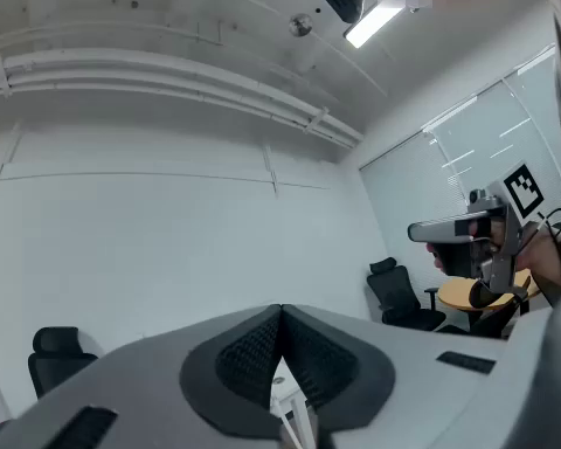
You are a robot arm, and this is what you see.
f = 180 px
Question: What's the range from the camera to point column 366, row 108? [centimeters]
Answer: About 216.5 centimeters.

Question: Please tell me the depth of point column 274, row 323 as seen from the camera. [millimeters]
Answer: About 96 millimeters.

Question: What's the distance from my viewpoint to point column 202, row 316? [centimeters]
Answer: About 102.5 centimeters.

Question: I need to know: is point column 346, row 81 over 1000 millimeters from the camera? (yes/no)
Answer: Yes.

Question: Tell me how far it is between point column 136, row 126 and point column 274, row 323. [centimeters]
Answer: About 176.5 centimeters.

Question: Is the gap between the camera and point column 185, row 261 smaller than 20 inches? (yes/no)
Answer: No.

